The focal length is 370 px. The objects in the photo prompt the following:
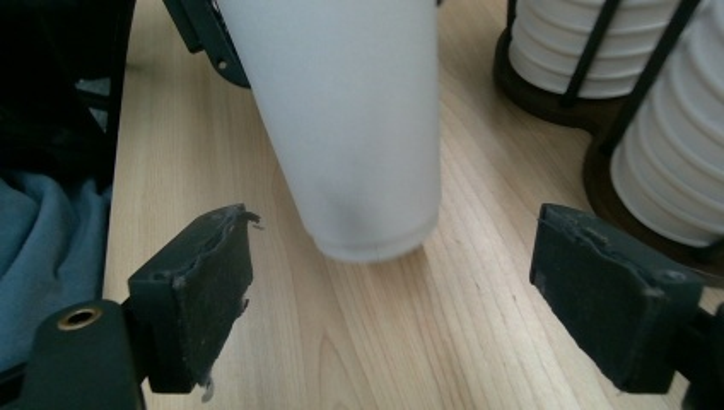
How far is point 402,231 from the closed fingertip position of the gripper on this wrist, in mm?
36

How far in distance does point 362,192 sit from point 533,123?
0.15 meters

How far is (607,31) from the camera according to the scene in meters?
0.17

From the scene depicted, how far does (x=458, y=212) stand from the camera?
0.673 ft

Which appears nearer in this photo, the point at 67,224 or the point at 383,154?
the point at 383,154

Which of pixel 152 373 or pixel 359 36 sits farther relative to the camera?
pixel 359 36

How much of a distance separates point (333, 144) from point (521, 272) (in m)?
0.12

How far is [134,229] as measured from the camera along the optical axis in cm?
24.2

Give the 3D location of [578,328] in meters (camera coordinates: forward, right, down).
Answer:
(0.081, 0.048, 0.027)

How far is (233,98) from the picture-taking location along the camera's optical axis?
286mm

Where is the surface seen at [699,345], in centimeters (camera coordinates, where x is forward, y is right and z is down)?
(6.0, 5.5, 2.3)

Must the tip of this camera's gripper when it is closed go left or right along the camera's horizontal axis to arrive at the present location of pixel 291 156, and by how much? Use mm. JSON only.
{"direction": "left", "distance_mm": 34}

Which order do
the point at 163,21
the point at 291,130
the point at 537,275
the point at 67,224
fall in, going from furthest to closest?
the point at 163,21
the point at 67,224
the point at 291,130
the point at 537,275

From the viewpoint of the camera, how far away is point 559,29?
7.34 inches

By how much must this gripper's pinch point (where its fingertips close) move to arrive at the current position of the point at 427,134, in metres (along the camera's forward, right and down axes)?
(0.020, 0.015, -0.034)

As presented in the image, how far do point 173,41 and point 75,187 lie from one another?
15.5 cm

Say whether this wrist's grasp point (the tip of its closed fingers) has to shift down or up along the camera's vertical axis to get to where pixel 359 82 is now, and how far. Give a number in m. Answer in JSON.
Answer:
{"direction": "up", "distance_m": 0.045}

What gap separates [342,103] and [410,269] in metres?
0.11

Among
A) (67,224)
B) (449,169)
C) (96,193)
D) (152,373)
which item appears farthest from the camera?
(96,193)

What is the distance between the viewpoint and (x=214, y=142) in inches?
10.51

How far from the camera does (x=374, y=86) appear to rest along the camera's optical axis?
11.2cm

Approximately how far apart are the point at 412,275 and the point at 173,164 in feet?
0.62

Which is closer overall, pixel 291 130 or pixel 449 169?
pixel 291 130

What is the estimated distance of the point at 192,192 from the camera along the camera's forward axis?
249mm

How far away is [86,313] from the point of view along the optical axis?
6.3cm

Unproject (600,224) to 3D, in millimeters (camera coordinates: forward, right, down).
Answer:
(82, 54, 4)

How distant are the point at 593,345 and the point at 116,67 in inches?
15.83
